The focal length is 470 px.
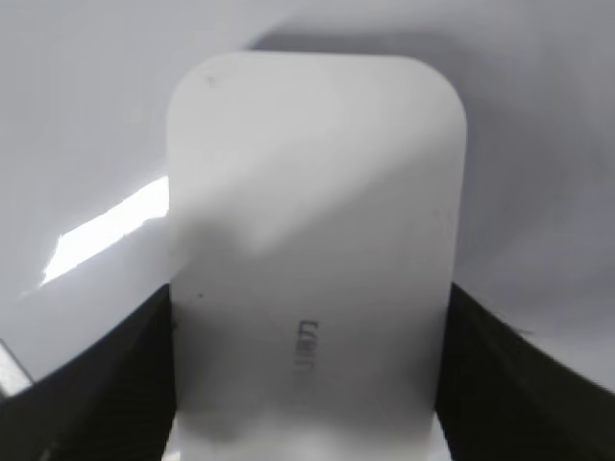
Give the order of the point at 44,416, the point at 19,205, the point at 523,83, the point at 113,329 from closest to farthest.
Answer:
the point at 44,416 < the point at 113,329 < the point at 523,83 < the point at 19,205

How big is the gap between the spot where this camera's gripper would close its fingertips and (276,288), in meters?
0.02

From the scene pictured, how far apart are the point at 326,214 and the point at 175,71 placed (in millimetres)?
73

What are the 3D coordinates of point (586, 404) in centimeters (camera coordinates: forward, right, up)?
(6.8, 4.0, -2.7)

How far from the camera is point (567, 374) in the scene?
7.7 cm

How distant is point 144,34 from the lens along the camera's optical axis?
0.455 feet

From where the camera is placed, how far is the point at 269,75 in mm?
98

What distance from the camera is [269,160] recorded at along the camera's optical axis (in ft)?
0.33

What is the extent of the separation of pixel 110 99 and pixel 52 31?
0.99 inches

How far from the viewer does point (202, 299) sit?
0.10 m

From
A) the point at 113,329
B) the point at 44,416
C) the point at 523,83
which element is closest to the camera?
the point at 44,416

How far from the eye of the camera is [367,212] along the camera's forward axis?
0.10m

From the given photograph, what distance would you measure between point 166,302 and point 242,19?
8.2cm

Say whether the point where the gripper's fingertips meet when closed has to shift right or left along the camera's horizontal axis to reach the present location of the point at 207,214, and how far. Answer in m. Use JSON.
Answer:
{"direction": "left", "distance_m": 0.021}

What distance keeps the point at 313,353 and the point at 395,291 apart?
23 millimetres

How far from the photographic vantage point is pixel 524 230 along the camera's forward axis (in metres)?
0.14

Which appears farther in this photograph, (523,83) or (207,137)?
(523,83)

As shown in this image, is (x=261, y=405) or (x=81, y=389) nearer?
(x=81, y=389)

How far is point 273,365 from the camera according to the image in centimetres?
10.8

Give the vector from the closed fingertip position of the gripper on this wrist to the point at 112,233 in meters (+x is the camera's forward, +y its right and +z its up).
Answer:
(0.037, -0.065, 0.018)

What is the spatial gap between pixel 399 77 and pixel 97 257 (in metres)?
0.12

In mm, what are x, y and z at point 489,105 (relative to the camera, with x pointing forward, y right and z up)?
(132, 50, 30)

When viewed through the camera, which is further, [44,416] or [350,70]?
[350,70]

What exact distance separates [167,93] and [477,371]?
0.11m

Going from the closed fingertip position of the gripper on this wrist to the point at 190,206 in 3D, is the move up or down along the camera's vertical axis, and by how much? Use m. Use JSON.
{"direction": "up", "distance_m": 0.027}

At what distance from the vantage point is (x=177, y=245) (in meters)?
0.10

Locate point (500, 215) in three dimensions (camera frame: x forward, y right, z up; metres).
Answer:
(0.139, 0.056, -0.001)
